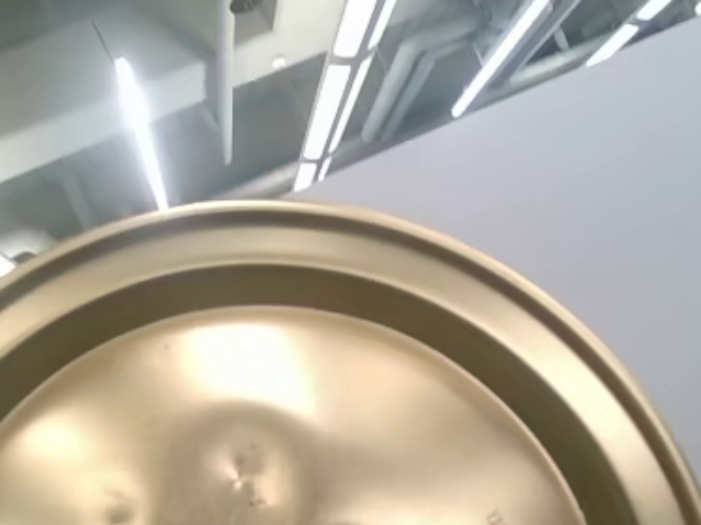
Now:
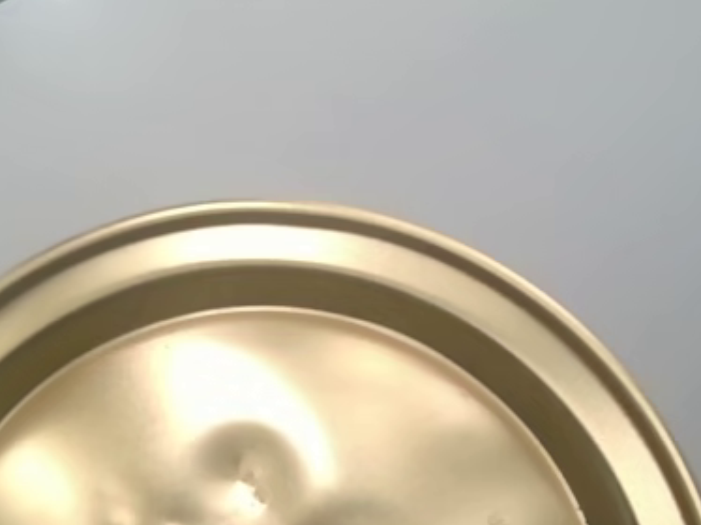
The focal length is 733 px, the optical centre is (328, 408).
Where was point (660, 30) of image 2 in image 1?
[692, 300]
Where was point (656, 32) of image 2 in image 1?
[689, 302]
